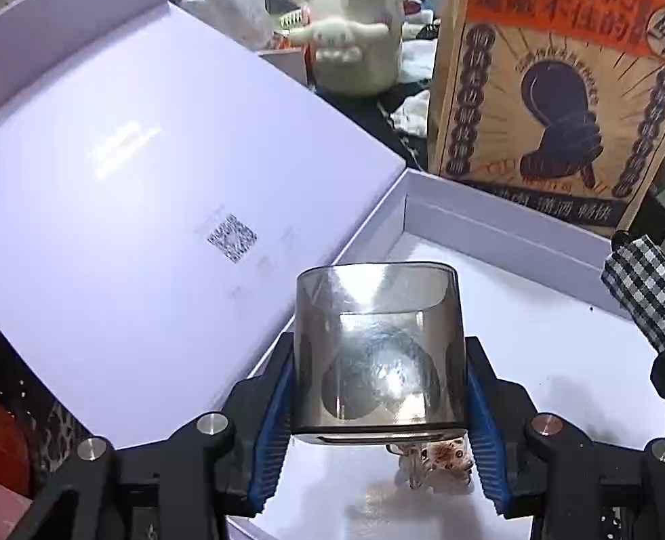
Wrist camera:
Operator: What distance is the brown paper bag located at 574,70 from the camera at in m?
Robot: 0.175 m
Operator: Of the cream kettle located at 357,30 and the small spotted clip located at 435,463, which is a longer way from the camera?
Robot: the cream kettle
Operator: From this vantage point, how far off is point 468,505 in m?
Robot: 0.179 m
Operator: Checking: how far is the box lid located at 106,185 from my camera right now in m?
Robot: 0.185 m
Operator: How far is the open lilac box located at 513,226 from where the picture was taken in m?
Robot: 0.233 m
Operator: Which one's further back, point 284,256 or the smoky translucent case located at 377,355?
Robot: point 284,256
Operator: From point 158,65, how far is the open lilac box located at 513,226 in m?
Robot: 0.242 m
